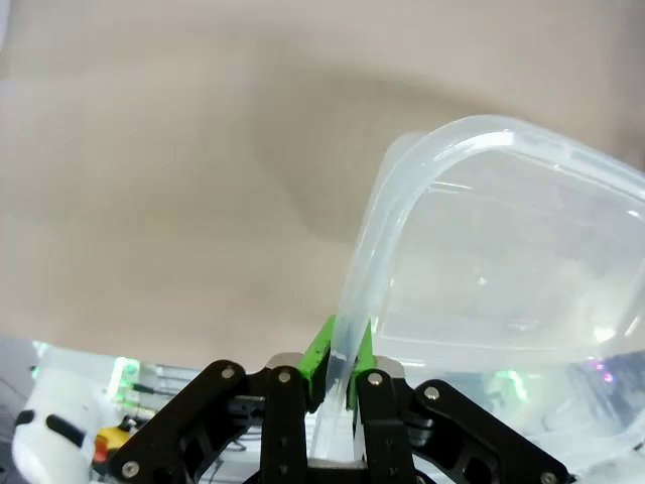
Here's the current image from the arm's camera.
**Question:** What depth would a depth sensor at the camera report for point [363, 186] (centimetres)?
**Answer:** 27 centimetres

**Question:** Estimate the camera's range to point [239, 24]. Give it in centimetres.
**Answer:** 21 centimetres

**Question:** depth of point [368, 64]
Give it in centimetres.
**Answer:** 23 centimetres

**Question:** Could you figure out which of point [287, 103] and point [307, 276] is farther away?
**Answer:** point [307, 276]

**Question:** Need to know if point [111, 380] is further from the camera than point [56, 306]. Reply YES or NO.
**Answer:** YES

